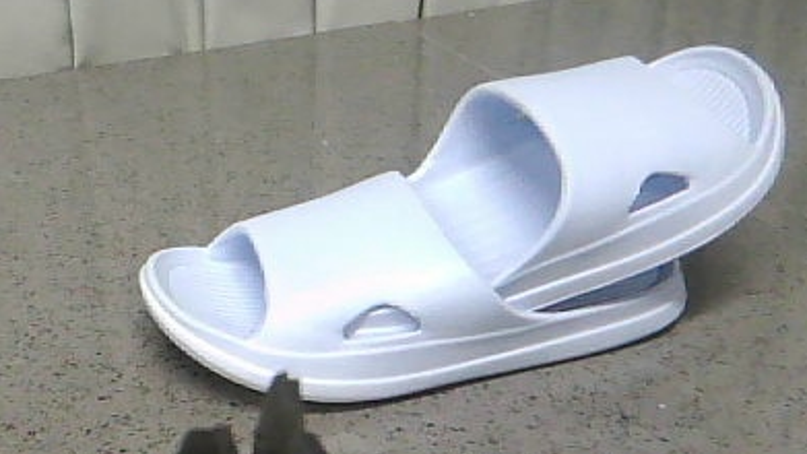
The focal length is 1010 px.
If you measured the slipper near (529, 248) with a tape, what would you get along its longest side?

26.0 centimetres.

